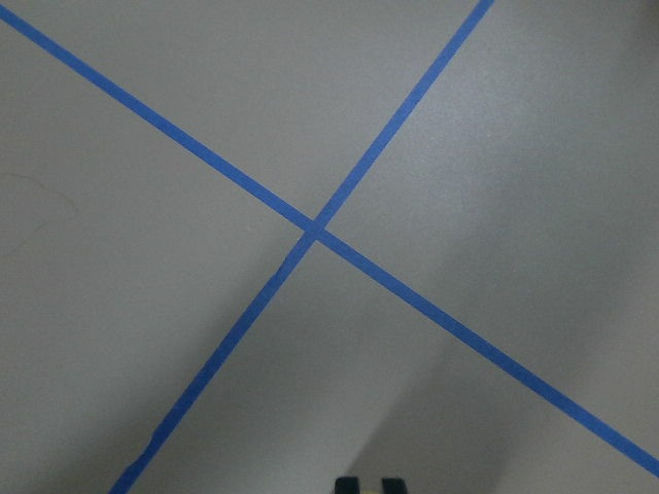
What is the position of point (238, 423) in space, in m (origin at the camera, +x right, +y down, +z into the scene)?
(-0.063, 0.123, 0.328)

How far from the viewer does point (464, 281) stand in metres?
0.350

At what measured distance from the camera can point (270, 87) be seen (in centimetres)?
38.3

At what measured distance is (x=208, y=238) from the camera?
1.168ft

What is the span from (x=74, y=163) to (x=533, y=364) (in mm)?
374

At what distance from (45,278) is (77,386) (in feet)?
0.272

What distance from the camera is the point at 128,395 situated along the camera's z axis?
0.331 metres

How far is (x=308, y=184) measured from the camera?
1.199 ft

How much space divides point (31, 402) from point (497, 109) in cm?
40.8

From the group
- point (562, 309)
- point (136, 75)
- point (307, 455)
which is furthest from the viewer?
point (136, 75)

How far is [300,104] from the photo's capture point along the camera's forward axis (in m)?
0.380

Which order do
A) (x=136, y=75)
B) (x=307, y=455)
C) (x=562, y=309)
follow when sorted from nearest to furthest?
(x=307, y=455) < (x=562, y=309) < (x=136, y=75)

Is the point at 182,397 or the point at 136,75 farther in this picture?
the point at 136,75

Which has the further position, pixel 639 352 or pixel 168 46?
pixel 168 46

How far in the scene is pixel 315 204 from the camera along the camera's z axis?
362 mm

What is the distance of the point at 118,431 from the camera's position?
326mm

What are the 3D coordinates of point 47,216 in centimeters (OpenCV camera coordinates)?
(-21.3, -2.2, 35.9)

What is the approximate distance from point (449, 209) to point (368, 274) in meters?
0.080

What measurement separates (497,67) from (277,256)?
23.7 cm

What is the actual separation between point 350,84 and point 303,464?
287mm

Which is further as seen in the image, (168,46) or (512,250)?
(168,46)

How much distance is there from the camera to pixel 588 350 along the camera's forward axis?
0.340 m

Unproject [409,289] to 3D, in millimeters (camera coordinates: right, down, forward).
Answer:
(58, 32, 349)
